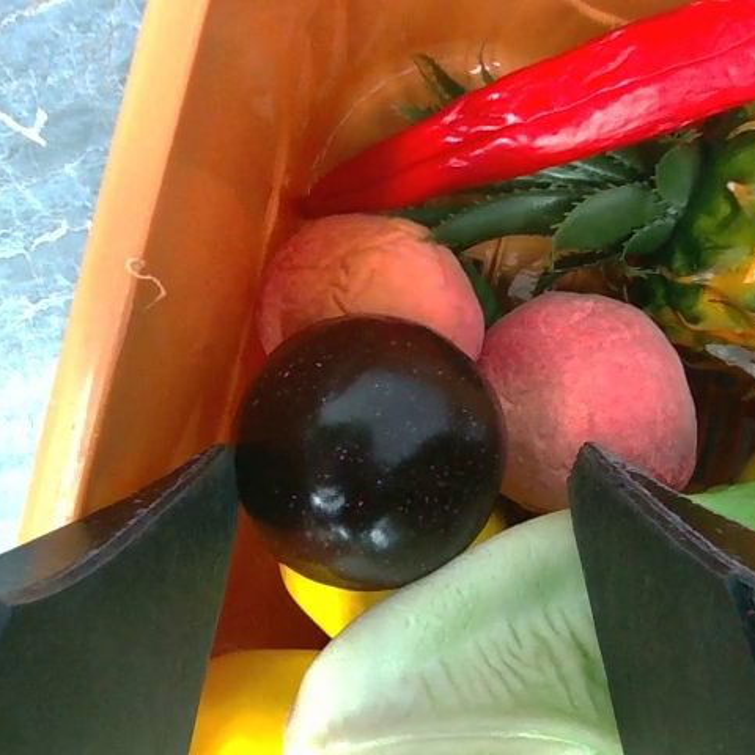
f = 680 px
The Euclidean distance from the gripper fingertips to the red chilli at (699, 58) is 12 cm.
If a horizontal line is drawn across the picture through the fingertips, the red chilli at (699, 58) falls above it.
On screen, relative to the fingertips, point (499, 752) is lower.
